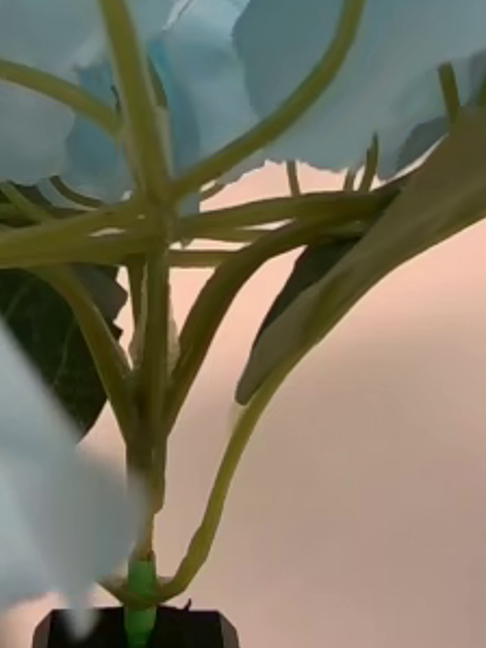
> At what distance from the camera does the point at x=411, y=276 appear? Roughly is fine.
327 millimeters.
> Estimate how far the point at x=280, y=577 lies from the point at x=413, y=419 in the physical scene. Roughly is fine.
72 millimeters.
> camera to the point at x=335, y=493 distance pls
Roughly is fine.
316 millimeters.
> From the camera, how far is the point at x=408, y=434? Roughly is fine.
319 millimeters.
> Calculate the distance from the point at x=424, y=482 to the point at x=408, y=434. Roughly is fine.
17 millimeters.
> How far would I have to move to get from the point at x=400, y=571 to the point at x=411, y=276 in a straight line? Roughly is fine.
104 millimeters.
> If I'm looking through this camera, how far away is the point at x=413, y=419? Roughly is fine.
320 millimeters.
